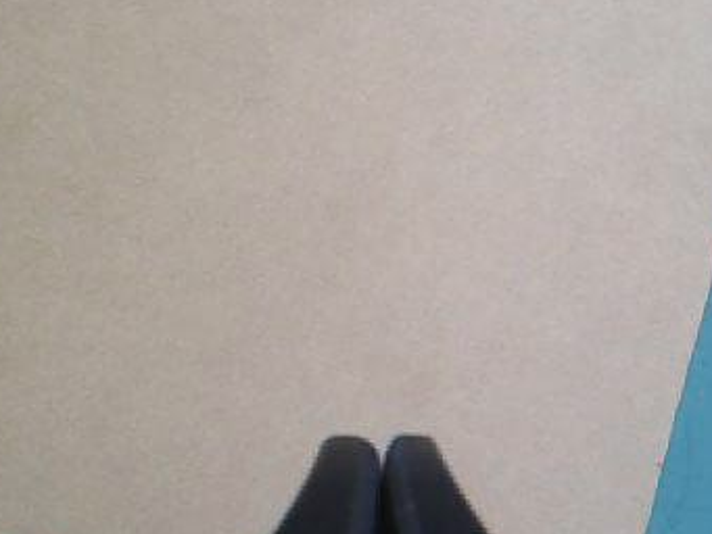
So how far away from us is the point at (53,17) in this picture? A rough figure will do. -> ~35cm
Report the depth value at the point at (247,389). A rough figure will do. -> ~29cm
How far into the scene is the point at (481,226), counting from the camera? A rough figure will do. -> ~32cm
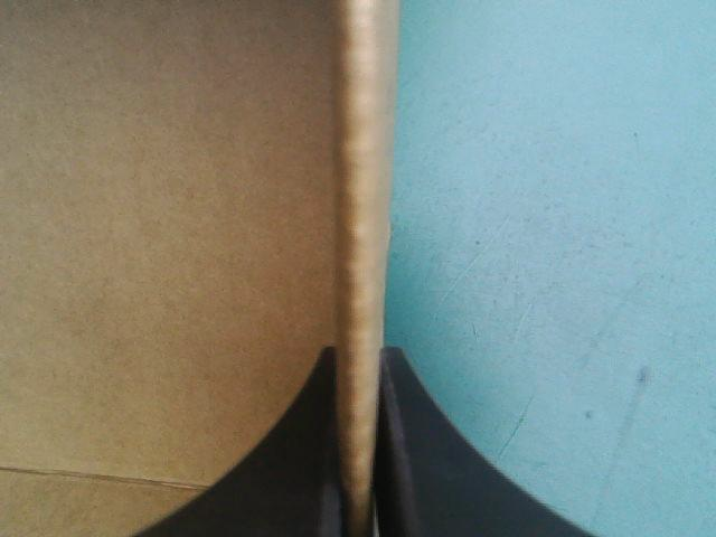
So how far away from us is the point at (430,227) in this picture? A rough figure will do. -> ~35cm
Report the depth value at the point at (567,506). A rough figure will do. -> ~31cm
How far into the scene is the point at (656,421), counting from the camera? A rough figure will do. -> ~31cm
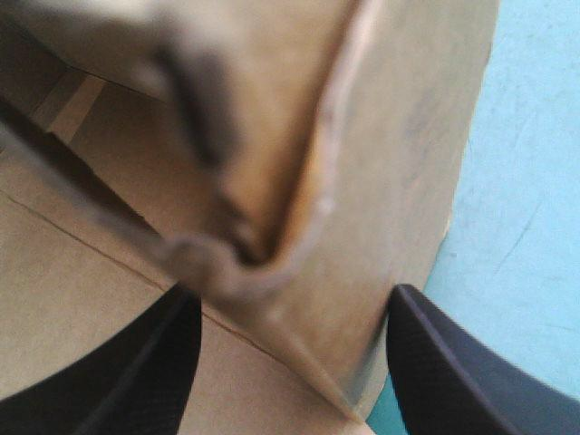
So how far away from us is the point at (577,48) in this picture? A rough figure will do. -> ~25cm
Report the depth value at the point at (540,287). A rough figure will do. -> ~20cm
How far into the scene is the point at (457,392), counting from the camera? A rough figure will do. -> ~8cm
